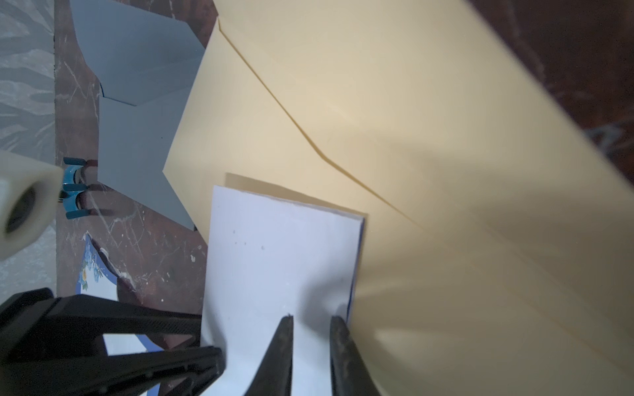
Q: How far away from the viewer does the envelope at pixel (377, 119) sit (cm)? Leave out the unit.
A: 8.4
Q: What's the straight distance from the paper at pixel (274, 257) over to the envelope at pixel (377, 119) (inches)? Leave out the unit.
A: 2.8
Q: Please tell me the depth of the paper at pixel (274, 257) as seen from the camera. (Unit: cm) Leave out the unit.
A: 10.5
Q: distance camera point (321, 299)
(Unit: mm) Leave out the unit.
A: 95
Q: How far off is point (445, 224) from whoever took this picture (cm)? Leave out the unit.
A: 7.4
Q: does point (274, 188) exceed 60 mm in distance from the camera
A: Yes
